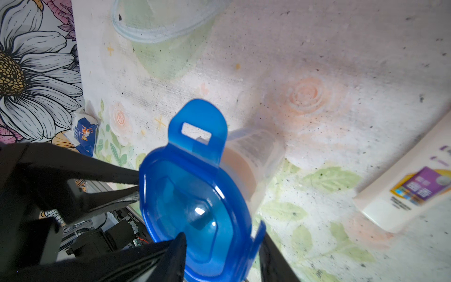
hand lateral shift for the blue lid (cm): 1.6 left
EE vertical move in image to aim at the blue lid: up
